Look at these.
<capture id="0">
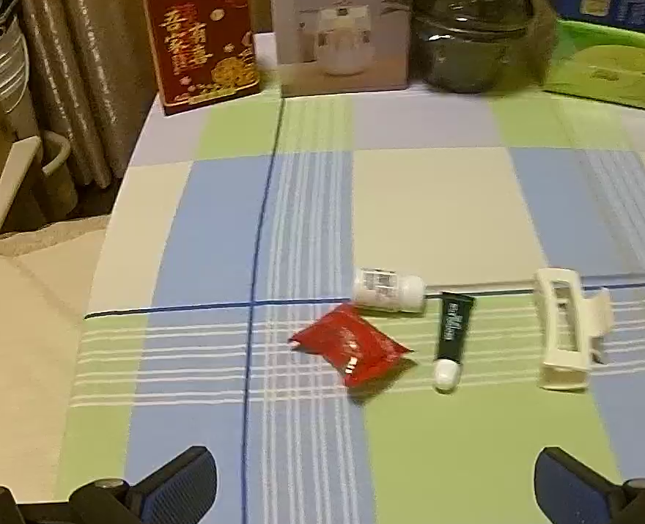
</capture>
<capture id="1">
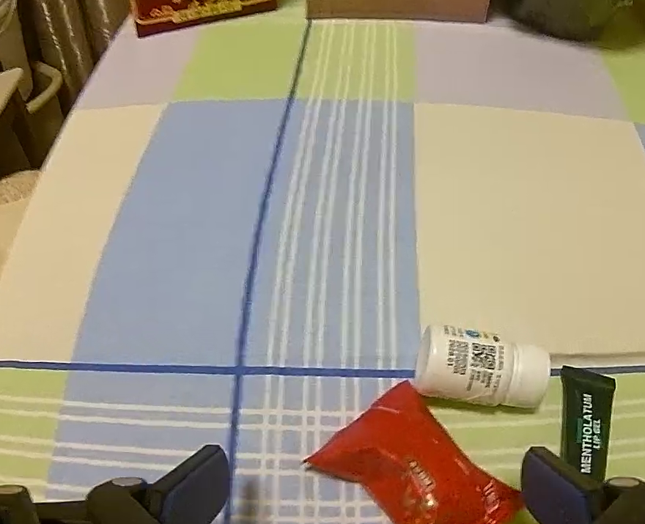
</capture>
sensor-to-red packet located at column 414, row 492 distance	6 in
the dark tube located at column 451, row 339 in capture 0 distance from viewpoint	13 in
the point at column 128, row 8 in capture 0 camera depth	55 in
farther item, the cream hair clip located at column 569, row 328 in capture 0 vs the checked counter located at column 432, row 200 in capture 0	the checked counter
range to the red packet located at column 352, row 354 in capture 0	12 in
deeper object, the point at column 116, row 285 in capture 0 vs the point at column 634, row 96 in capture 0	the point at column 634, row 96 in capture 0
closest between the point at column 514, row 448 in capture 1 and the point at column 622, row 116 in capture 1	the point at column 514, row 448 in capture 1
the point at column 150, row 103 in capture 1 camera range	12 in
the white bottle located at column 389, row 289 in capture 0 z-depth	14 in
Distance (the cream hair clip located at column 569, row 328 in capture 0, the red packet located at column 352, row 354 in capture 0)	6 in
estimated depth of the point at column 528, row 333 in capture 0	14 in
